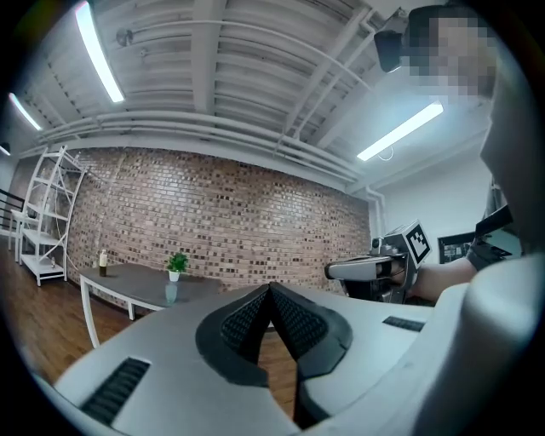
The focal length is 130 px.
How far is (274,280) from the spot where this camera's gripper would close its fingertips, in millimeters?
1691

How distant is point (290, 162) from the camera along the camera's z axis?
6.808 ft

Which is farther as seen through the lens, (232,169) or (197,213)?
(232,169)

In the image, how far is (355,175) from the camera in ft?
6.793

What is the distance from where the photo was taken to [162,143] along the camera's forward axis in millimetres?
1411

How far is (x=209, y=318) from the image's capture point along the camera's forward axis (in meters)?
0.051

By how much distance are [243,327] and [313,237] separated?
2001 mm

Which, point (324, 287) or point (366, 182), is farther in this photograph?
point (366, 182)

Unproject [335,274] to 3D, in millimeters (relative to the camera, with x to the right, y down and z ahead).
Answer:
(92, 83, 165)

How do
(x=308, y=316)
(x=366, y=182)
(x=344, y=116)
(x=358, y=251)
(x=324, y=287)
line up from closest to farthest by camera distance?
(x=308, y=316)
(x=344, y=116)
(x=324, y=287)
(x=366, y=182)
(x=358, y=251)

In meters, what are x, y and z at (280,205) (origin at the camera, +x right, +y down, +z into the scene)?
(0.123, -0.166, 1.847)

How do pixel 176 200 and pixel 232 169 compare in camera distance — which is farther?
pixel 232 169

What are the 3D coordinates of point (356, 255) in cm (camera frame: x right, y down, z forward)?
(164.6, 74.3, 219.8)

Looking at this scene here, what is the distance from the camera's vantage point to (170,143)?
1.459m

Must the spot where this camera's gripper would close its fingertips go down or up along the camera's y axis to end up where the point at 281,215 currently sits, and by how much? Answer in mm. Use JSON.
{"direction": "up", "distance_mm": 71}

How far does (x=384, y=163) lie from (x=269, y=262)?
2.447m

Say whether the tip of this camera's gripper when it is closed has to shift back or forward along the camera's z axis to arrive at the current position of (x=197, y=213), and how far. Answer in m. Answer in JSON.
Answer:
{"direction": "forward", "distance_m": 1.340}

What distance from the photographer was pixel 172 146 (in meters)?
1.462

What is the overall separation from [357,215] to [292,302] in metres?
2.940

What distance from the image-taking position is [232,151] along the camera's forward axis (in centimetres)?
176.5

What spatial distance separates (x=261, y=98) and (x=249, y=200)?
137.8cm

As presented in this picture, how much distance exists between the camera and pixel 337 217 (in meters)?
2.193

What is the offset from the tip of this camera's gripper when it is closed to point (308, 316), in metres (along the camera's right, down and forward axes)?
(0.012, 0.000, -0.052)

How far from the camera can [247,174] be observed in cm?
177.3

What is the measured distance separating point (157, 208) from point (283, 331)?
1.878 metres

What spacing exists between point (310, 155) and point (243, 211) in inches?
49.64

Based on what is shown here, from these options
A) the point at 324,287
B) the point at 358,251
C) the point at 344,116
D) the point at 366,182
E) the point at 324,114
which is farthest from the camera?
the point at 358,251
